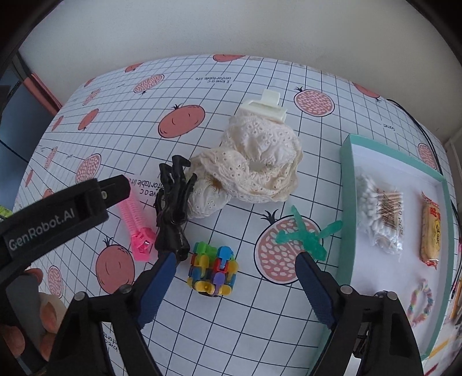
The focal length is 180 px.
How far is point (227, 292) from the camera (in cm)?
13.0
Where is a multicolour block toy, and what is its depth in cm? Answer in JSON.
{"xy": [214, 268], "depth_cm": 12.9}
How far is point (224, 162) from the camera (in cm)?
14.0
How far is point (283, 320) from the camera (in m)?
0.136
